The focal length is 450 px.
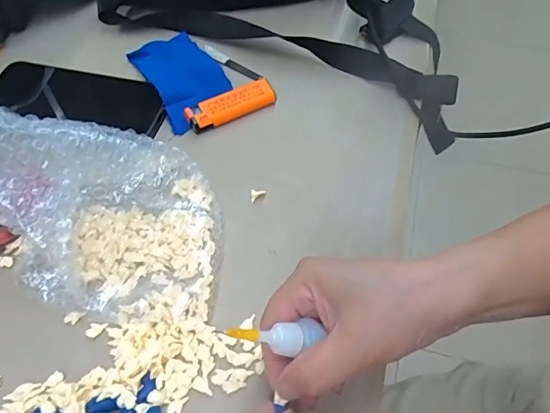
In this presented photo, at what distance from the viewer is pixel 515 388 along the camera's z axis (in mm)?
392

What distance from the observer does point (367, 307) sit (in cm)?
22.9

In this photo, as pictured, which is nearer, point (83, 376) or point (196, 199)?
point (83, 376)

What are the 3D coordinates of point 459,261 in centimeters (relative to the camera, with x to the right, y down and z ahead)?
(10.2, 3.0, 25.0)

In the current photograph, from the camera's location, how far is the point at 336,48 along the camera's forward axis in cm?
42.7

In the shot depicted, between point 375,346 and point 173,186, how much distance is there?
0.20 metres

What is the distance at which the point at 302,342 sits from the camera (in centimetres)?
23.8

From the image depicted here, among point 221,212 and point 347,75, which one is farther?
point 347,75

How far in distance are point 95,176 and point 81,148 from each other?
19 millimetres

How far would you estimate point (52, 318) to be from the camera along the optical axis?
0.29 m

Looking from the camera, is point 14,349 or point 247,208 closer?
point 14,349

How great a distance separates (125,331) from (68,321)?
0.04 meters

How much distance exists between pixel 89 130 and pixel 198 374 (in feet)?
0.56

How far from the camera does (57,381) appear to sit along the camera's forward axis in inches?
10.75

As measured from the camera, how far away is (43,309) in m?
0.30

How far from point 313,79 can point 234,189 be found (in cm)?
15.4

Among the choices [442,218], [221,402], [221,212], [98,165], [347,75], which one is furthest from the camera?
[442,218]

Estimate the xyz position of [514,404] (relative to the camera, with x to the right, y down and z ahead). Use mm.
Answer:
(197, 162, 373)

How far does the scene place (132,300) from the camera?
0.30m

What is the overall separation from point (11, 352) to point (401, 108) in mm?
359

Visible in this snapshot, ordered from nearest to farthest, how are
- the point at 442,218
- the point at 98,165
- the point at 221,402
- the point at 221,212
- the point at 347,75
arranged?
the point at 221,402
the point at 98,165
the point at 221,212
the point at 347,75
the point at 442,218

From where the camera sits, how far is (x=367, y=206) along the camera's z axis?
34.9 cm

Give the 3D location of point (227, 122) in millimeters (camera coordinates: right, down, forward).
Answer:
(-41, -73, 394)
